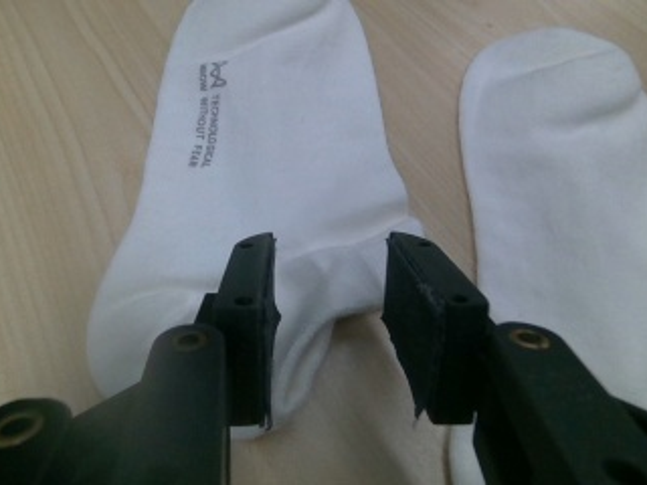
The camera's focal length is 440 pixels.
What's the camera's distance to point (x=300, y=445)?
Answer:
around 10.6 centimetres
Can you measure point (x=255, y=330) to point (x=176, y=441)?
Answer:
around 2.4 centimetres
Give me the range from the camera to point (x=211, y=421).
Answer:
around 5.1 centimetres
